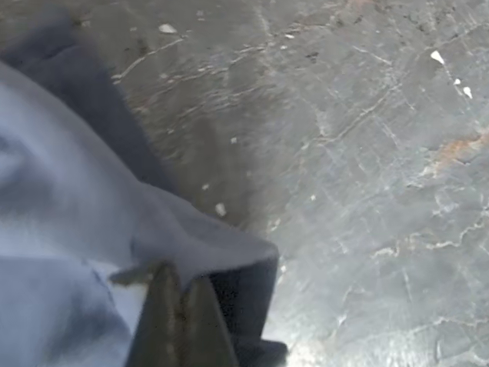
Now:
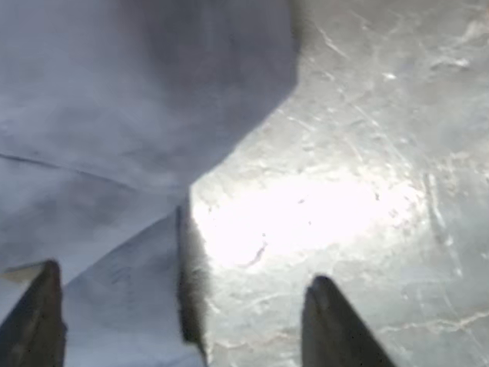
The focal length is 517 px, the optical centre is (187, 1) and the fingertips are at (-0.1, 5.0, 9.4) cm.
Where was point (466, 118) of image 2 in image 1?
[420, 214]
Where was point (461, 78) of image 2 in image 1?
[419, 193]
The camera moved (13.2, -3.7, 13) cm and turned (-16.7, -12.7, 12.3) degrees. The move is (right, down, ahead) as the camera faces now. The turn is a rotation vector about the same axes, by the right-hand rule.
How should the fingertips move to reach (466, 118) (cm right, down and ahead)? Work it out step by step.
Same point in image 1: (420, 214)
Lens distortion: small
Corrected for the turn = (420, 214) rotated by (16.7, 12.7, -12.3) degrees = (583, 1)
Disparity in x = 583 - 466 = 117 px
Pixels from centre = 583 - 187 = 396 px
Depth = (focal length * move right - pixels from centre * move ahead) / disparity = (517 * 13.2 - 396 * 13) / 117 = (6824.4 - 5148) / 117 = 1676.4 / 117 = 14.3 cm
Right of the camera ≈ 7.7 cm
Down from the camera ≈ 3.0 cm
Offset = (right, down, depth) - fingertips = (7.7, 3.0, 14.3) - (-0.1, 5.0, 9.4) = (7.8, -2.0, 4.9) cm
If I closed now, would that point be between the fingertips? no
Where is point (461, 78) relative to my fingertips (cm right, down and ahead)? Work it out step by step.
Same point in image 1: (419, 193)
Lens distortion: small
Corrected for the turn = (419, 193) rotated by (16.7, 12.7, -12.3) degrees = (581, -20)
Disparity in x = 581 - 461 = 120 px
Pixels from centre = 581 - 187 = 394 px
Depth = (focal length * move right - pixels from centre * move ahead) / disparity = (517 * 13.2 - 394 * 13) / 120 = (6824.4 - 5122) / 120 = 1702.4 / 120 = 14.2 cm
Right of the camera = (x - centre x) * depth / focal length = (461 - 187) * 14.2 / 517 = 7.5 cm
Down from the camera = (y - centre y) * depth / focal length = (78 - 1) * 14.2 / 517 = 2.1 cm
Offset = (right, down, depth) - fingertips = (7.5, 2.1, 14.2) - (-0.1, 5.0, 9.4) = (7.6, -2.9, 4.8) cm
If I closed now, would that point be between the fingertips? no
